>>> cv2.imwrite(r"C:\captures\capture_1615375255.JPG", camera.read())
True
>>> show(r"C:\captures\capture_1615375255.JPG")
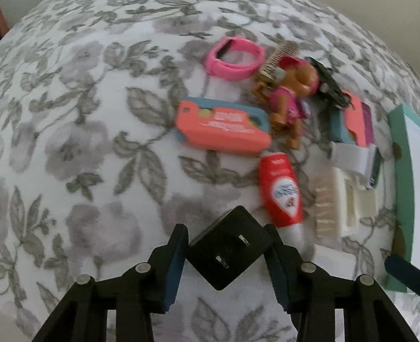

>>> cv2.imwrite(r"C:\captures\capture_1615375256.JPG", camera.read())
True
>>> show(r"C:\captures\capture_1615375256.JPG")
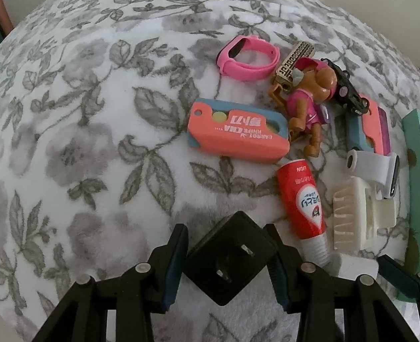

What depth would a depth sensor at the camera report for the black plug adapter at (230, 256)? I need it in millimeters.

about 89 mm

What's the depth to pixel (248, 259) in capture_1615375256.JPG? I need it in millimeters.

about 88 mm

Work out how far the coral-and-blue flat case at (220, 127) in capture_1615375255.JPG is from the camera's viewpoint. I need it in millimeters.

about 143 mm

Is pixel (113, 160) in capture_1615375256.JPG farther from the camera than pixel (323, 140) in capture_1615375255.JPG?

no

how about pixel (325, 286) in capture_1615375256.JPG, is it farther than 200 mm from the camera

no

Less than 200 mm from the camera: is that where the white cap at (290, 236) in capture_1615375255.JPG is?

yes

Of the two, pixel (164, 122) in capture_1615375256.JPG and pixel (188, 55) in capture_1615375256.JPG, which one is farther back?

pixel (188, 55) in capture_1615375256.JPG

